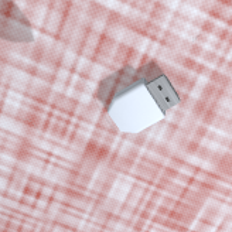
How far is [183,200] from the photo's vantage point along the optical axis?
0.21m

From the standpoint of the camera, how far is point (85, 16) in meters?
0.18

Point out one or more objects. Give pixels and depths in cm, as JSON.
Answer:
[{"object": "plug", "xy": [142, 103], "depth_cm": 18.6}]

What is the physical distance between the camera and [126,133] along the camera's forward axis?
0.667ft

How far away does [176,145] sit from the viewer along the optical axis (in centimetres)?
20.2

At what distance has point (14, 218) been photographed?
0.23 meters

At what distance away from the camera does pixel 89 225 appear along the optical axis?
22.6cm

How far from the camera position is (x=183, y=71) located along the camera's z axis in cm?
18.9
